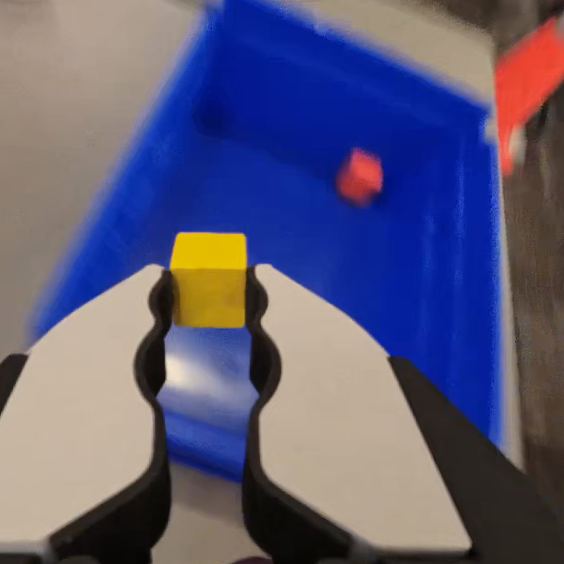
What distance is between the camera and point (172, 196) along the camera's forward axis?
1.177ft

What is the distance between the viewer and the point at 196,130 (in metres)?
0.40

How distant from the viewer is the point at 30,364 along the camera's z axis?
84mm

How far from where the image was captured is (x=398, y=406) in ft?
0.28

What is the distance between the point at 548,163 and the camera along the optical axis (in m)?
2.06

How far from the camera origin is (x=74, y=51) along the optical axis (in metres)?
0.39

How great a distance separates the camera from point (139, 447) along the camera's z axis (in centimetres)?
7.2

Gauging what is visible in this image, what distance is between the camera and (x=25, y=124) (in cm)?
33.5

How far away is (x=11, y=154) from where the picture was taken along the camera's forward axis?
0.32m
